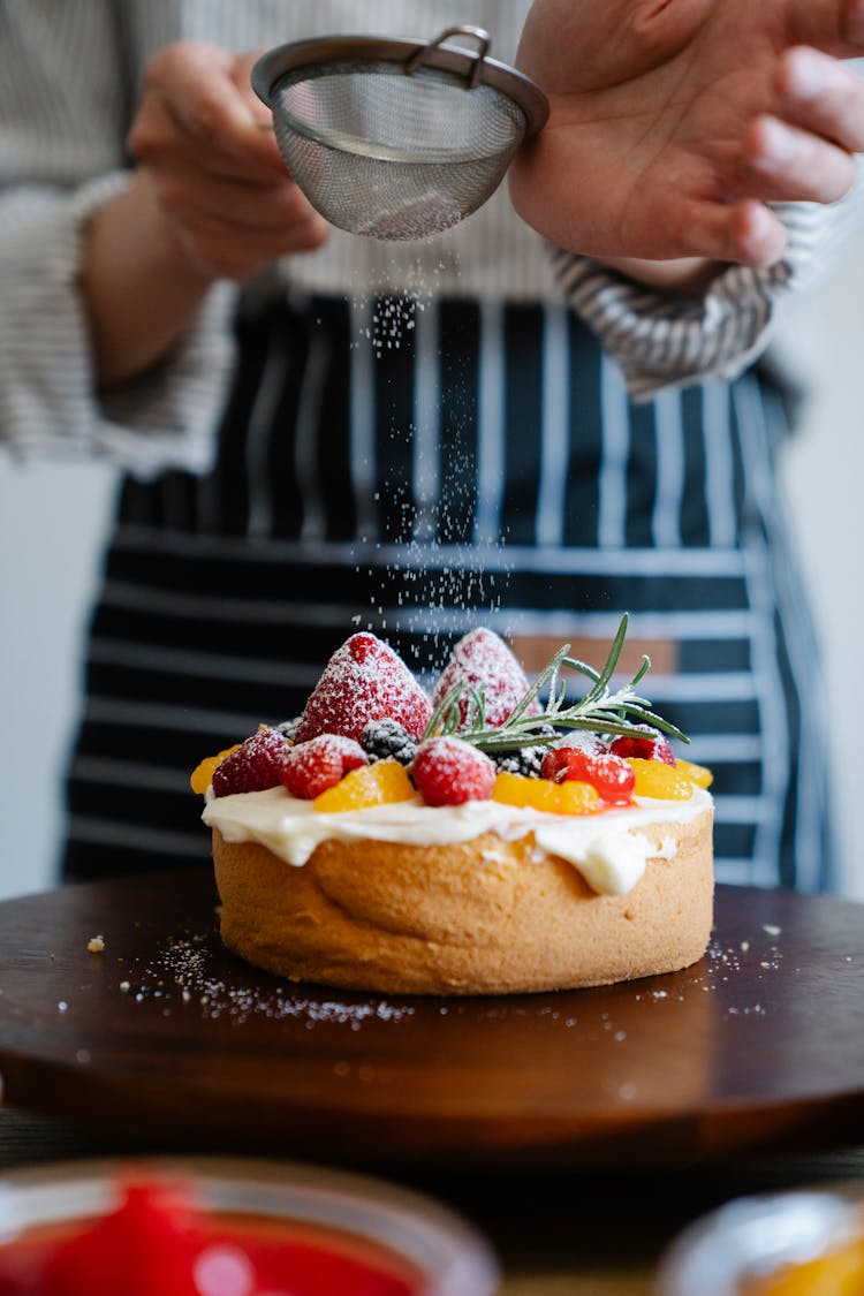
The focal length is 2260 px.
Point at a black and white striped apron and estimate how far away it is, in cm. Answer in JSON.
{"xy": [448, 550], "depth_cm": 88.8}
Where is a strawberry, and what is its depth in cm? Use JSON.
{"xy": [363, 692], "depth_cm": 72.6}
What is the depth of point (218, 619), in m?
0.948
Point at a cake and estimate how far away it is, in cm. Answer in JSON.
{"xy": [461, 831], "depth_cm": 65.4}
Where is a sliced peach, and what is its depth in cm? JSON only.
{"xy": [547, 795], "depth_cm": 67.4}
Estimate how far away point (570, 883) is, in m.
0.665
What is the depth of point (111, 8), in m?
1.013
